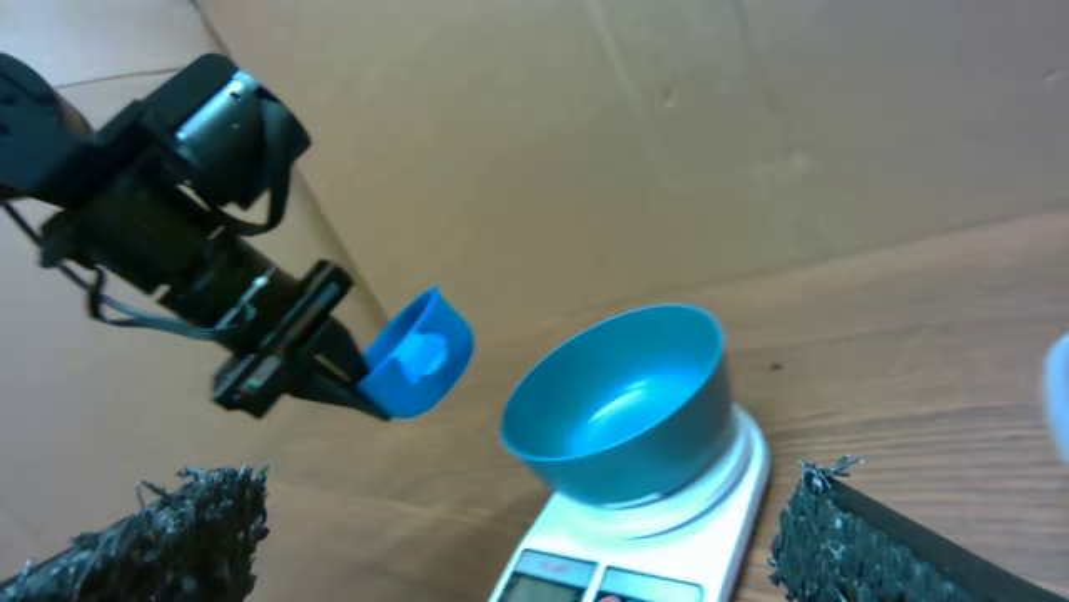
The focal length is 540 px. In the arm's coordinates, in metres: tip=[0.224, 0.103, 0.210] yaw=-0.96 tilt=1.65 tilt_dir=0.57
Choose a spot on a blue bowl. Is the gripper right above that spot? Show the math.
Blue bowl: pixel (618, 412)
Spot straight below the gripper: below the image
Offset right in the image ≈ -0.017 m
Offset up in the image ≈ 0.302 m
Image right, in the arm's axes = (cos(yaw), sin(yaw)) = (cos(-0.96), sin(-0.96)) = (0.574, -0.819)
Image up, in the arm's axes = (-sin(yaw), cos(yaw)) = (0.819, 0.574)
Move = offset right × image right + offset up × image up = -0.017 × (0.574, -0.819) + 0.302 × (0.819, 0.574) = (0.238, 0.187) m
New position = tip + move = (0.224, 0.103) + (0.238, 0.187) = (0.462, 0.290) m
Distance to move = √(0.238² + 0.187²) = 0.303 m
Lined up (within 0.02 m)? 0.303 ≥ 0.02, so no
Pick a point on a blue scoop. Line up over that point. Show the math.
Blue scoop: pixel (418, 357)
Spot straight below the gripper: below the image
Offset right in the image ≈ -0.098 m
Offset up in the image ≈ 0.219 m
Image right, in the arm's axes = (cos(yaw), sin(yaw)) = (cos(-0.96), sin(-0.96)) = (0.574, -0.819)
Image up, in the arm's axes = (-sin(yaw), cos(yaw)) = (0.819, 0.574)
Move = offset right × image right + offset up × image up = -0.098 × (0.574, -0.819) + 0.219 × (0.819, 0.574) = (0.123, 0.206) m
New position = tip + move = (0.224, 0.103) + (0.123, 0.206) = (0.347, 0.309) m
Distance to move = √(0.123² + 0.206²) = 0.240 m
Lined up before moving (within 0.02 m)? 0.240 ≥ 0.02, so no
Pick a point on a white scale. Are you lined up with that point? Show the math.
White scale: pixel (652, 552)
Spot straight below the gripper: below the image
Offset right in the image ≈ -0.023 m
Offset up in the image ≈ 0.177 m
Image right, in the arm's axes = (cos(yaw), sin(yaw)) = (cos(-0.96), sin(-0.96)) = (0.574, -0.819)
Image up, in the arm's axes = (-sin(yaw), cos(yaw)) = (0.819, 0.574)
Move = offset right × image right + offset up × image up = -0.023 × (0.574, -0.819) + 0.177 × (0.819, 0.574) = (0.132, 0.120) m
New position = tip + move = (0.224, 0.103) + (0.132, 0.120) = (0.356, 0.223) m
Distance to move = √(0.132² + 0.120²) = 0.178 m
Lined up (within 0.02 m)? 0.178 ≥ 0.02, so no
